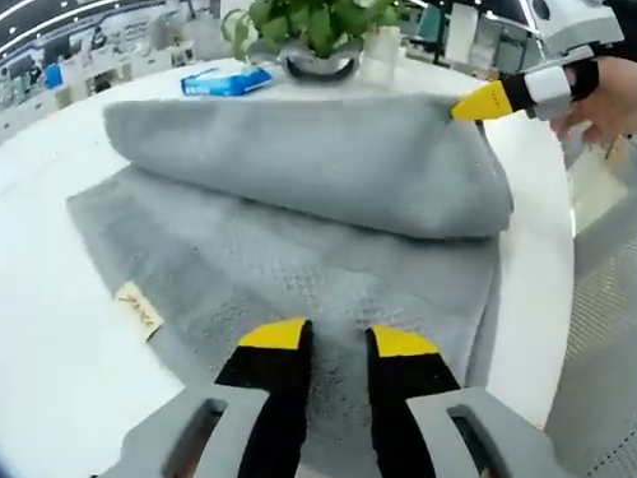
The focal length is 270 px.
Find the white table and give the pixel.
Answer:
(4, 250)

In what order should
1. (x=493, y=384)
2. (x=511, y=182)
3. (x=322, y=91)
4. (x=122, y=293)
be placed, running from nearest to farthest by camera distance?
(x=493, y=384) → (x=122, y=293) → (x=511, y=182) → (x=322, y=91)

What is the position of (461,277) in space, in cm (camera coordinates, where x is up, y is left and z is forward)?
(-2.4, -8.5, 14.4)

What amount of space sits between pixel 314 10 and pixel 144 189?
16.24 inches

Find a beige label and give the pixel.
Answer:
(139, 309)

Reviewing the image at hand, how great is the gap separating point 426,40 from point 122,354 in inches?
77.91

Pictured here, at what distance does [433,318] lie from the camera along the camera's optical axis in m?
0.124

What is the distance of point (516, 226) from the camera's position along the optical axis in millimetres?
188

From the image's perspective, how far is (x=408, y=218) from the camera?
0.526 feet

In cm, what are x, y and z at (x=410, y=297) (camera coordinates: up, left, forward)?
(-3.1, -4.8, 13.4)

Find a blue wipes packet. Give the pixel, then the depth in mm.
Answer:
[227,80], 402 mm

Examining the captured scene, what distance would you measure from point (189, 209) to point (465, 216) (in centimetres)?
19.1

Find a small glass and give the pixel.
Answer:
[382, 50]

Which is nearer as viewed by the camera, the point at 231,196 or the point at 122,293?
the point at 122,293

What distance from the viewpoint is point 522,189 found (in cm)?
23.4

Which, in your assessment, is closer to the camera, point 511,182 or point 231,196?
point 231,196

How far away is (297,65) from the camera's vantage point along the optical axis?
45.9 centimetres

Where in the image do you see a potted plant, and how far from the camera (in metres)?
(315, 0), 0.354 metres

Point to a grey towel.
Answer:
(297, 210)

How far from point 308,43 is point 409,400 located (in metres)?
0.516

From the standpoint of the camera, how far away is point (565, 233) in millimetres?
181

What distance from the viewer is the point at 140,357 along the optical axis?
10.6 centimetres

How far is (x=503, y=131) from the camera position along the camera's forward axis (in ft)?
1.231
